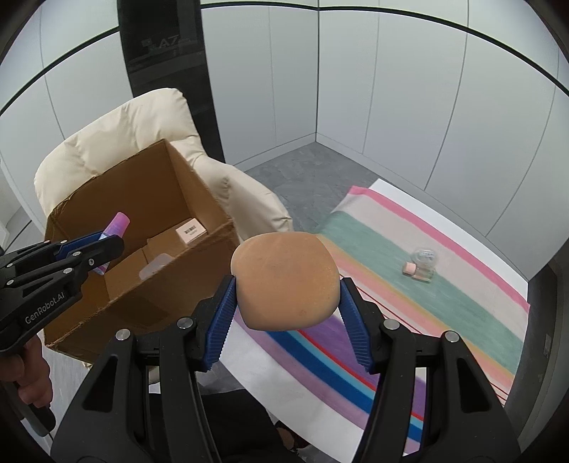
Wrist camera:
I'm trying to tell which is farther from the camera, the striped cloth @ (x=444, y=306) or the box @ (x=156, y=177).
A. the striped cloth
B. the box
B
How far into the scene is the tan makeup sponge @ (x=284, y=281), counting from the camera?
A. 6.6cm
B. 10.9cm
B
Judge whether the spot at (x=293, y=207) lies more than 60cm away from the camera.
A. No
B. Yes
B
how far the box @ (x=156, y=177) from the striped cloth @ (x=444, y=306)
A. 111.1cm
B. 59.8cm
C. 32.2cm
B
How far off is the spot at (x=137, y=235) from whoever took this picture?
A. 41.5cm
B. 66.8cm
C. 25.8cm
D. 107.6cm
A
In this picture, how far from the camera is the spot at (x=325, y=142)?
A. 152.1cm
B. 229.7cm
A
